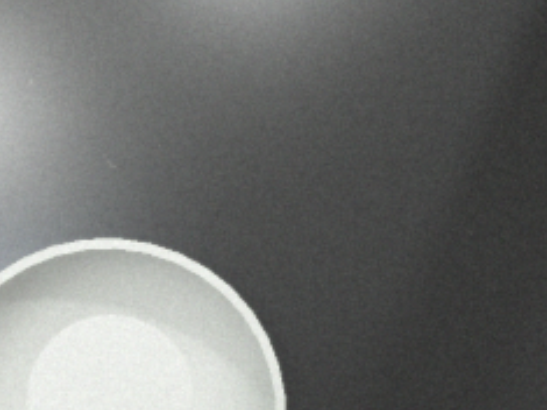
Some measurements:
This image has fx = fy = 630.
**If you stretched a string from point (303, 136) straight to point (140, 80), how long would it be? (in inches)**
About 2.4 inches.

**distance camera point (278, 140)
(in inches)**
About 9.3 inches.

**Estimate depth: point (375, 310). (in inches)**
About 9.4 inches.

**What's the z-distance of point (136, 306) from the camera? (in inches)**
About 8.4 inches.

**Depth to point (140, 80), please. (in inches)**
About 8.9 inches.

**What distance separates point (303, 136) from the camera? (in inches)**
About 9.4 inches.

